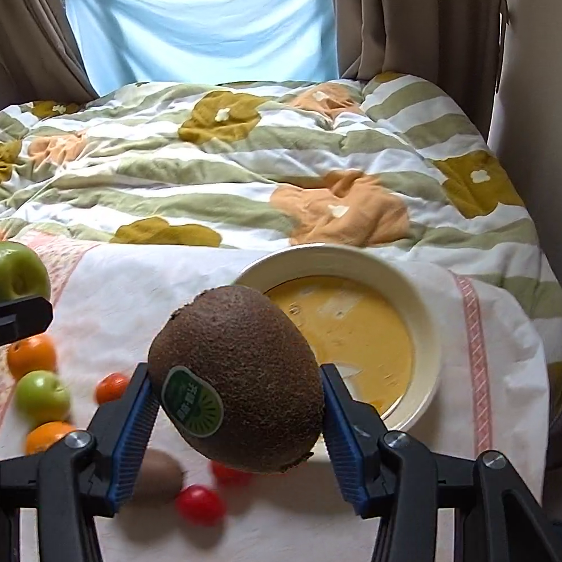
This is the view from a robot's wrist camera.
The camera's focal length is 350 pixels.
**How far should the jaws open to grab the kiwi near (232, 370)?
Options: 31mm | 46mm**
46mm

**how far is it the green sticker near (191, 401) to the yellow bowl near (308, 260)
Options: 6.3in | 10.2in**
10.2in

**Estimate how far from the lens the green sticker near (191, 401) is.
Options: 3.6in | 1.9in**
3.6in

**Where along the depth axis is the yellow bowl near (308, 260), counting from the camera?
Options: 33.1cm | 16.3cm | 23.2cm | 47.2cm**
33.1cm

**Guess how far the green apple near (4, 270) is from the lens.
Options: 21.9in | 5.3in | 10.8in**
5.3in

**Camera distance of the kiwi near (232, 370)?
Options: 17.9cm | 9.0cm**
9.0cm

